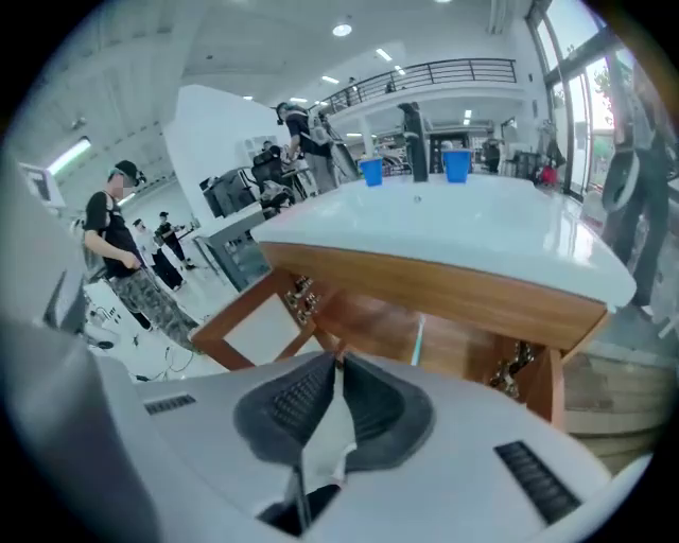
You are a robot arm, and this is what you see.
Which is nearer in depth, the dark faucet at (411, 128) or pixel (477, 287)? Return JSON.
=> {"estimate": "pixel (477, 287)"}
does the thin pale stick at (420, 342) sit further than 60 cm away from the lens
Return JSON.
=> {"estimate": false}
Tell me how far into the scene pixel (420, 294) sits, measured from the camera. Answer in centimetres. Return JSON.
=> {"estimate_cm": 16.2}
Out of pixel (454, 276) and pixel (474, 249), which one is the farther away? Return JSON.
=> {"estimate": "pixel (454, 276)"}
